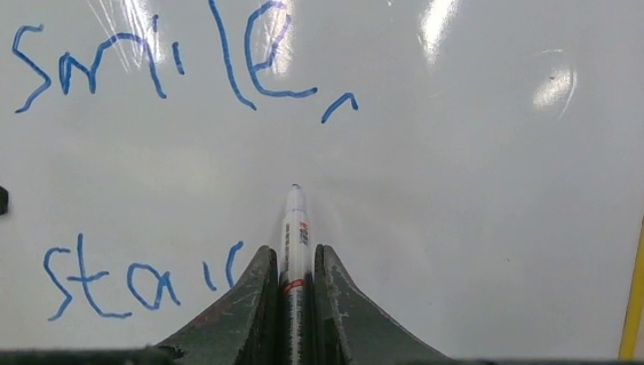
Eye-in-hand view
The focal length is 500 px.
> How far back from the lens is the white marker located at (295, 231)? Give it in millimetres. Roughly is fine.
163
> Next, the distance between the white marker located at (295, 231) and pixel (594, 311). Give it in millimetres. Roughly is fine.
165
> How far into the scene is pixel (154, 55), counting from the camera? Give it in millimetres. Roughly is fine.
229
> closer to camera: pixel (428, 235) or pixel (515, 10)?
pixel (515, 10)
> how far away is pixel (154, 55) from pixel (515, 10)
Give it in millimetres. Roughly is fine.
160
